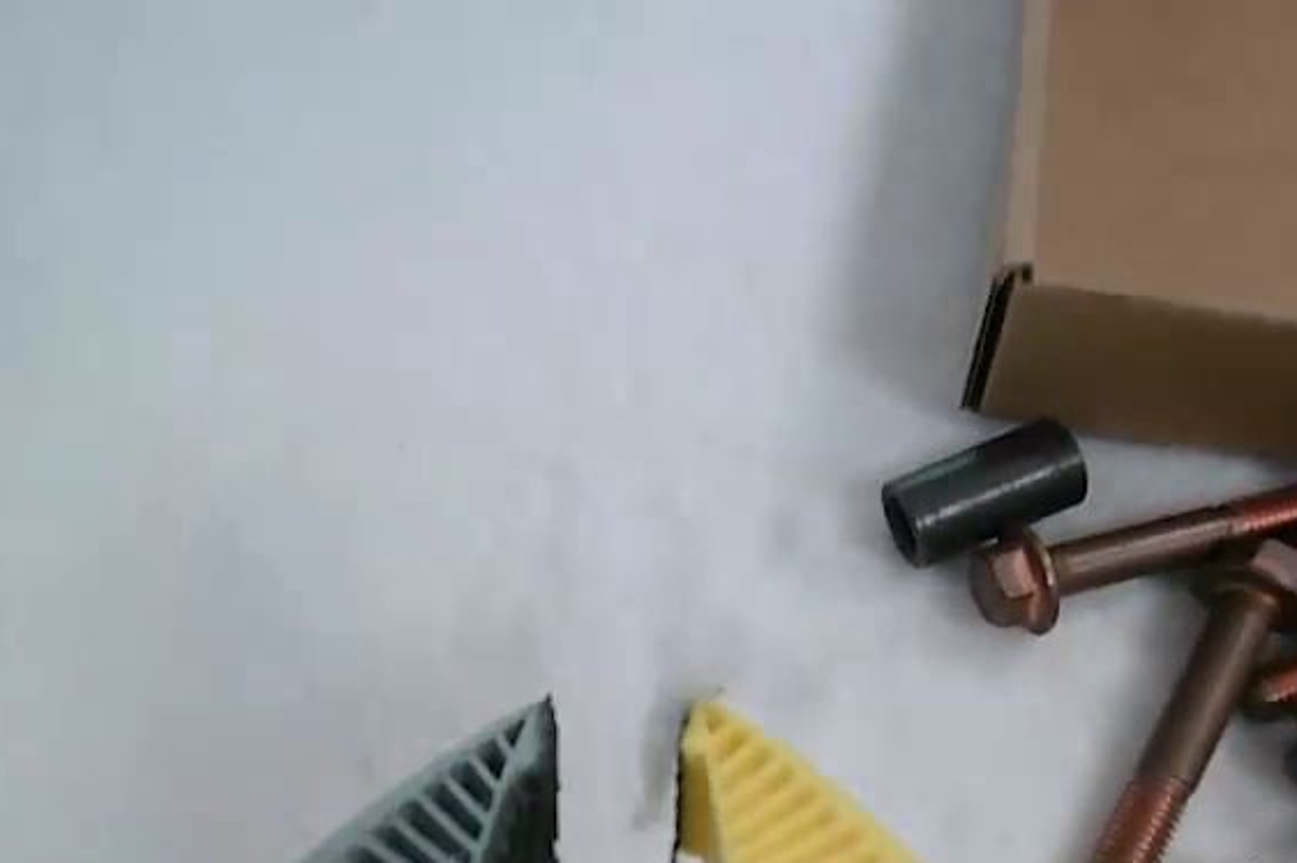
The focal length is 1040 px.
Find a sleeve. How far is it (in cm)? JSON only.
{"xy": [984, 492], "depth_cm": 20.0}
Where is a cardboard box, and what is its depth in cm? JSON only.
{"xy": [1191, 211], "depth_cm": 23.5}
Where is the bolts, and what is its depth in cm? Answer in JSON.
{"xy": [1178, 739], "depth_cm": 18.0}
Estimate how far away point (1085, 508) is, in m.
0.208
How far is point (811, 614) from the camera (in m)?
0.209
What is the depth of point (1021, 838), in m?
0.182
